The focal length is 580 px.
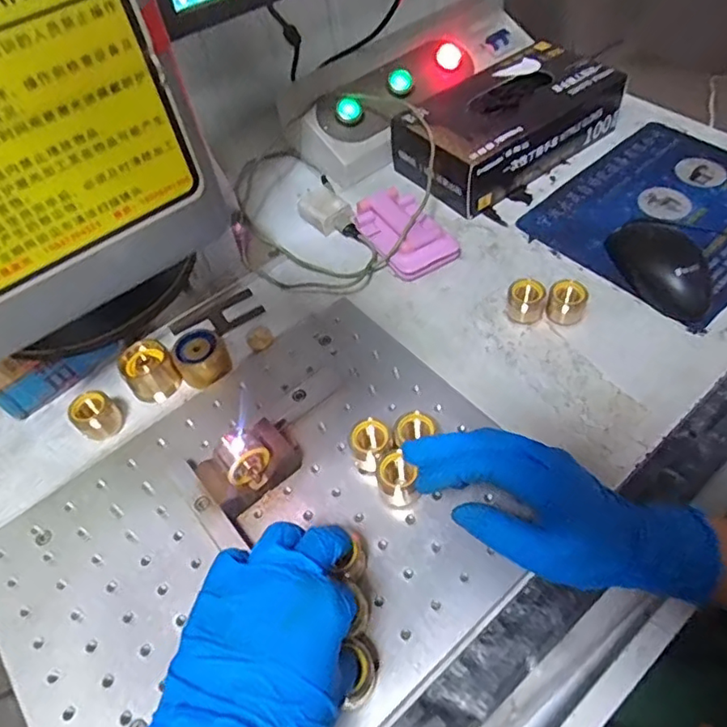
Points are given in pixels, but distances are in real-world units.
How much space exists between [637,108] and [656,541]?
505 mm

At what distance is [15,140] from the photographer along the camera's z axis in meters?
0.126

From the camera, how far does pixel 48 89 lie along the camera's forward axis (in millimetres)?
123

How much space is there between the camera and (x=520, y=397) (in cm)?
44.8

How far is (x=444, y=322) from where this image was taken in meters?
0.504

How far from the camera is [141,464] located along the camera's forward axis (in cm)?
44.2

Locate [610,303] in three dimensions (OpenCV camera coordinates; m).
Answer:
(0.214, -0.052, 0.495)

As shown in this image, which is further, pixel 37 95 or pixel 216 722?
pixel 216 722

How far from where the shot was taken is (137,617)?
1.238ft

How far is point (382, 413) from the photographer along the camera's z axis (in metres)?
0.447

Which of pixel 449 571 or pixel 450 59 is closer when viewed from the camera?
pixel 449 571

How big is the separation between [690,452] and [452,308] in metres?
0.228

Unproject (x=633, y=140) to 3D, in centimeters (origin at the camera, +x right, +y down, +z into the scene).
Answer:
(29.7, -24.6, 62.0)

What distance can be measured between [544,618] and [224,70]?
0.764 meters

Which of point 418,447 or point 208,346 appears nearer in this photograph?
point 418,447

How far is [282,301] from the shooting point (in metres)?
0.530

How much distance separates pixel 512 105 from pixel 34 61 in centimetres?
52.8

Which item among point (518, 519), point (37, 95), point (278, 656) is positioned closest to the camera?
point (37, 95)

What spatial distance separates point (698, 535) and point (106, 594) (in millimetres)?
371

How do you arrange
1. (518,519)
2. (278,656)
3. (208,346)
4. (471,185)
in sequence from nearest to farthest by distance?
1. (278,656)
2. (518,519)
3. (208,346)
4. (471,185)

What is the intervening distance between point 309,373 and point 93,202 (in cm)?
33.2

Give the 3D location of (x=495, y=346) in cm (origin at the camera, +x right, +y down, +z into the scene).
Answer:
(11.1, -1.5, 48.1)

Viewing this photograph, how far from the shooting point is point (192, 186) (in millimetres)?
159
